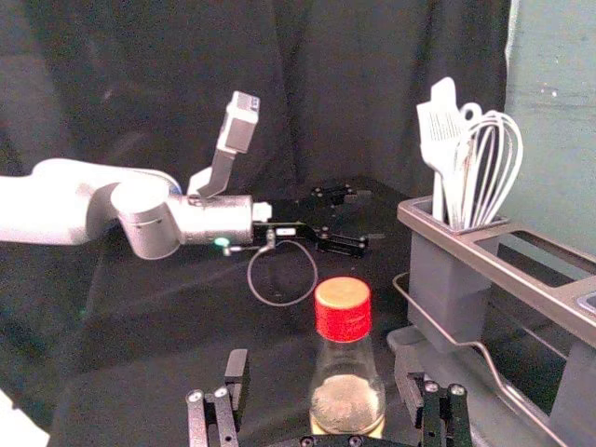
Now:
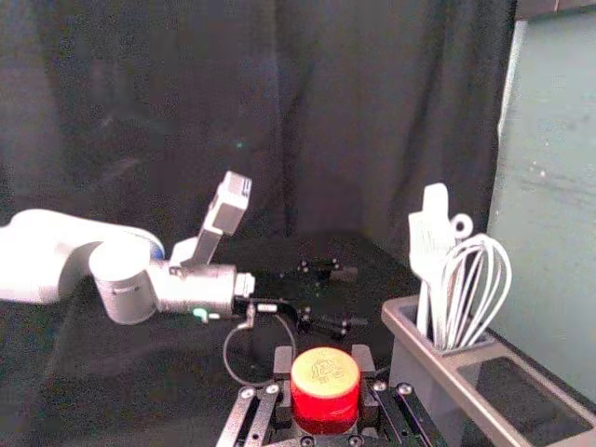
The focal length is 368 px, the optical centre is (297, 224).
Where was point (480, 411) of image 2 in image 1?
[499, 268]
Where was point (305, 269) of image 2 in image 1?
[320, 194]
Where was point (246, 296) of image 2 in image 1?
[264, 221]
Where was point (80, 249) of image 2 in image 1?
[101, 190]
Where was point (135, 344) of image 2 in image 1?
[164, 287]
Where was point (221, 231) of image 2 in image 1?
[234, 151]
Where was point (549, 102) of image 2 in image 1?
[559, 16]
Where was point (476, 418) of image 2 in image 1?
[496, 277]
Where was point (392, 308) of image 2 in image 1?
[407, 206]
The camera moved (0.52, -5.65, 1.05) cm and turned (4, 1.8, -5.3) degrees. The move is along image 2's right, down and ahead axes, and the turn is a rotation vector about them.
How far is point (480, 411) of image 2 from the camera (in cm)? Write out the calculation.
Match in image 1: (499, 268)
Lens distortion: small
Without the rotation = (499, 268) rotated by (-4, -1.8, 5.3) degrees = (481, 311)
Parallax in y = 311 - 411 = -100 px
Pixels from centre = 311 - 224 = 87 px
Depth = (focal length * move down - pixels from centre * move ahead) / parallax = (368 * (-5.65) - 87 * 1.05) / (-100) = (-2079.2 - 91.35) / (-100) = -2170.55 / (-100) = 21.7 cm
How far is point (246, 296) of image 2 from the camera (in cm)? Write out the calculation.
Match in image 1: (264, 221)
Lens distortion: small
Without the rotation = (264, 221) rotated by (-4, -1.8, 5.3) degrees = (251, 243)
Parallax in y = 243 - 296 = -53 px
Pixels from centre = 243 - 224 = 19 px
Depth = (focal length * move down - pixels from centre * move ahead) / parallax = (368 * (-5.65) - 19 * 1.05) / (-53) = (-2079.2 - 19.95) / (-53) = -2099.15 / (-53) = 39.6 cm
